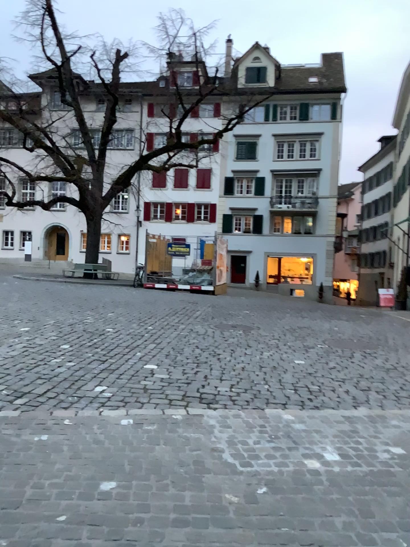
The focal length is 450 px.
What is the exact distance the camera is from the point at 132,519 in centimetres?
227

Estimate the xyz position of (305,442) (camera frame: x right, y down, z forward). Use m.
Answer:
(0.76, 1.31, 3.38)

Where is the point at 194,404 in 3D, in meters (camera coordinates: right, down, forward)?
(-0.09, 1.27, 4.18)

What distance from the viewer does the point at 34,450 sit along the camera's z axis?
297cm

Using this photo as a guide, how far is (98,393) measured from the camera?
4336 millimetres

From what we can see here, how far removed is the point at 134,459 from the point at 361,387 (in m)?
2.89

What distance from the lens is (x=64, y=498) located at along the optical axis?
2.40 metres

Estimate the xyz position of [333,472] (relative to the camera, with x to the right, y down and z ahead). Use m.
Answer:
(0.84, 1.32, 2.91)

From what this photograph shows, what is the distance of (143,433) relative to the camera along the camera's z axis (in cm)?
336

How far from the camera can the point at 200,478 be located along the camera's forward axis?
2.69 metres

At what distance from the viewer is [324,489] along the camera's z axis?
269 centimetres

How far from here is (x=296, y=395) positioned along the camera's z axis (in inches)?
178

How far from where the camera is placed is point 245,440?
335 cm

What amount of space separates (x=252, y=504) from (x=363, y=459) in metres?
1.08
